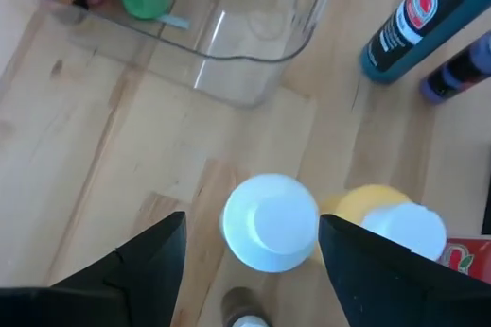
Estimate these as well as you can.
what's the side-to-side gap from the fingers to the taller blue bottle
In the left-right direction, the taller blue bottle is displaced from the claw by 5.5 inches to the right.
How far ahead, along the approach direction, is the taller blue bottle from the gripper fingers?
Along the gripper's pointing direction, the taller blue bottle lies ahead of the fingertips by 6.1 inches.
